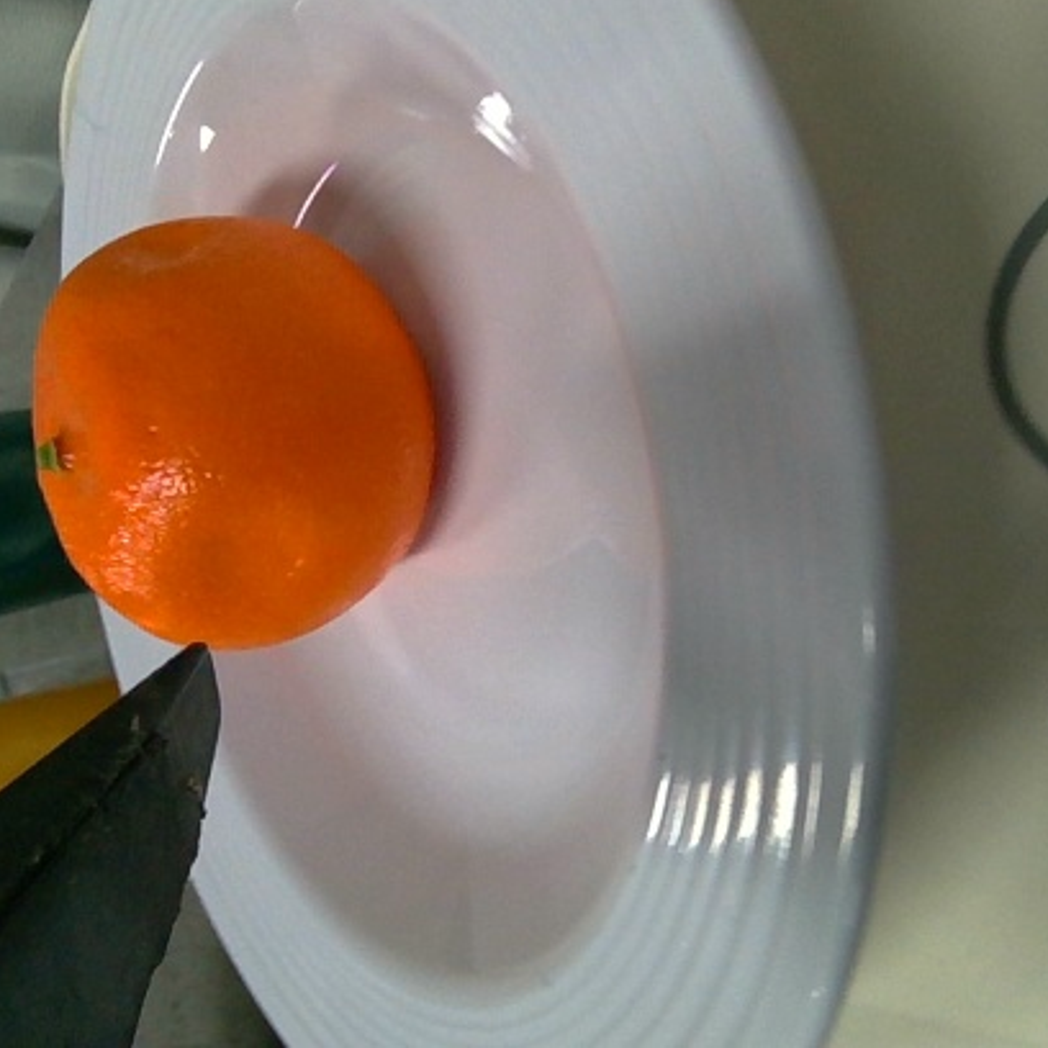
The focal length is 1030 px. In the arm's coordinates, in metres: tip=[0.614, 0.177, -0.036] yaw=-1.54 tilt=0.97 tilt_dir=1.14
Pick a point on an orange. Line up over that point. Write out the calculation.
Orange: pixel (235, 432)
Going straight down, the gripper lands at: (720, 642)
Offset right in the image: about -0.077 m
Offset up in the image: about 0.014 m
Image right, in the arm's axes = (cos(yaw), sin(yaw)) = (cos(-1.54), sin(-1.54)) = (0.031, -1.000)
Image up, in the arm's axes = (-sin(yaw), cos(yaw)) = (1.000, 0.031)
Move = offset right * image right + offset up * image up = -0.077 * (0.031, -1.000) + 0.014 * (1.000, 0.031) = (0.012, 0.077) m
Goal = tip + move = (0.614, 0.177) + (0.012, 0.077) = (0.626, 0.254) m
Distance to move = sqrt(0.012^2 + 0.077^2) = 0.078 m
Already lined up (within 0.02 m)? 0.078 >= 0.02, so no
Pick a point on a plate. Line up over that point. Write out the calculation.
Plate: pixel (556, 797)
Going straight down, the gripper lands at: (720, 642)
Offset right in the image: about -0.047 m
Offset up in the image: about -0.044 m
Image right, in the arm's axes = (cos(yaw), sin(yaw)) = (cos(-1.54), sin(-1.54)) = (0.031, -1.000)
Image up, in the arm's axes = (-sin(yaw), cos(yaw)) = (1.000, 0.031)
Move = offset right * image right + offset up * image up = -0.047 * (0.031, -1.000) + (-0.044) * (1.000, 0.031) = (-0.045, 0.046) m
Goal = tip + move = (0.614, 0.177) + (-0.045, 0.046) = (0.569, 0.223) m
Distance to move = sqrt((-0.045)^2 + 0.046^2) = 0.064 m
Already lined up (within 0.02 m)? 0.064 >= 0.02, so no
